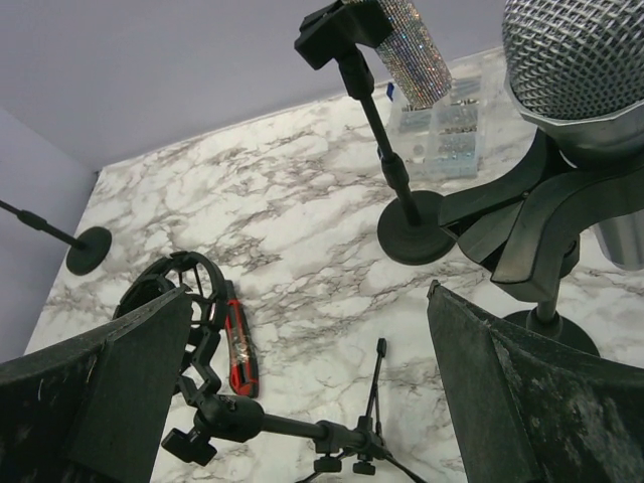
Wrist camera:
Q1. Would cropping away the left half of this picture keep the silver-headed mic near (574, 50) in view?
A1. yes

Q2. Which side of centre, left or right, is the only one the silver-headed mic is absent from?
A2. left

